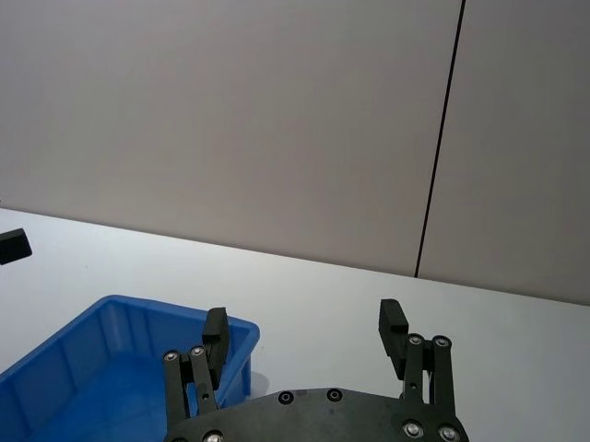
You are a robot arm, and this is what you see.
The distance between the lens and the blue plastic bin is 0.368 m.
